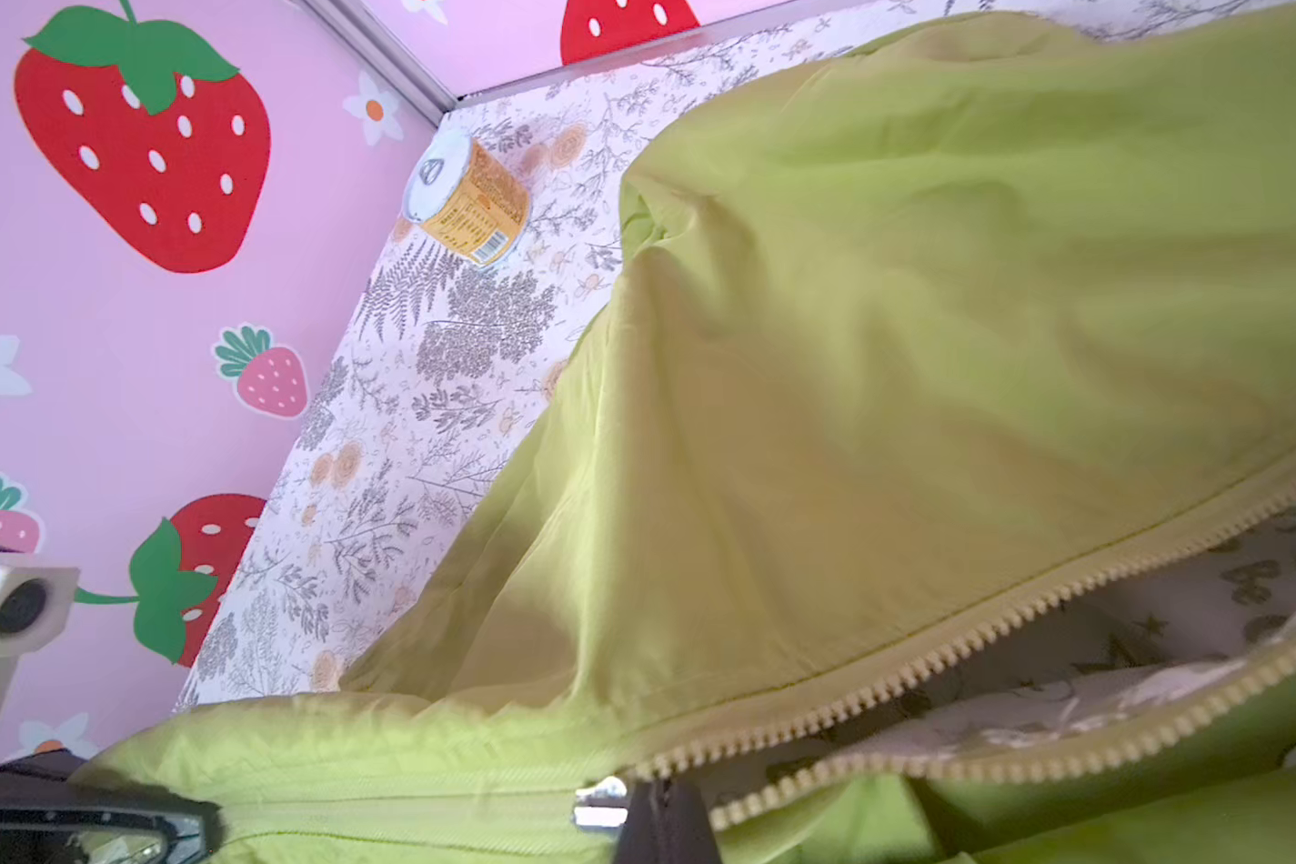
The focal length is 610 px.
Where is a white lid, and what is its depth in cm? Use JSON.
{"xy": [438, 170], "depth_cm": 45.7}
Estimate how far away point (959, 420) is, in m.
0.184
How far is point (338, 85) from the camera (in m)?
0.617
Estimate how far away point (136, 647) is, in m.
0.576
